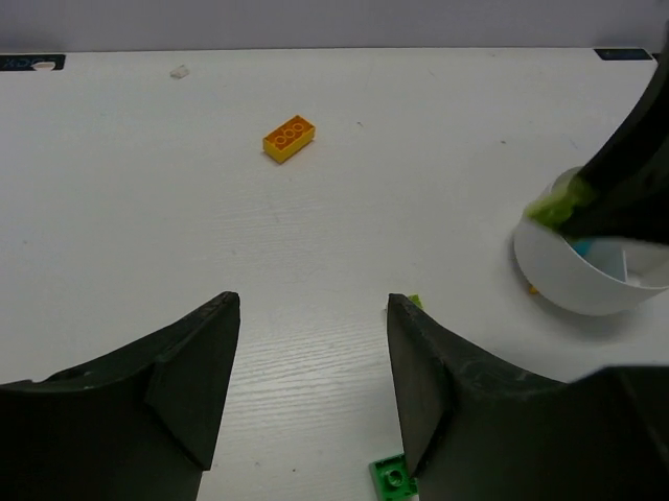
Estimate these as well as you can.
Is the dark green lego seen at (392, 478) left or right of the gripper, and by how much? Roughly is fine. right: 6 centimetres
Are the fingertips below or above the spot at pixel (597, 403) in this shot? above
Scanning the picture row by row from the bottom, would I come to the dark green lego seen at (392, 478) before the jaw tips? yes
